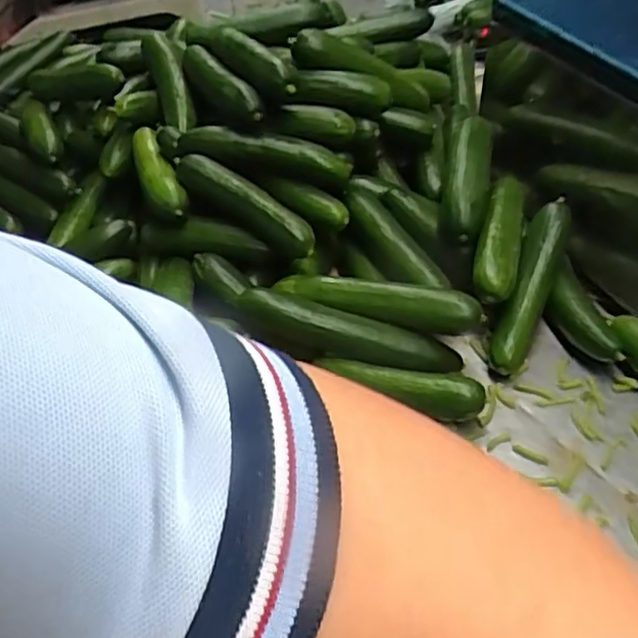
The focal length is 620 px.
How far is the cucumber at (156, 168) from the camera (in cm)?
51.5
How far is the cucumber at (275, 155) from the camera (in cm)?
48.9
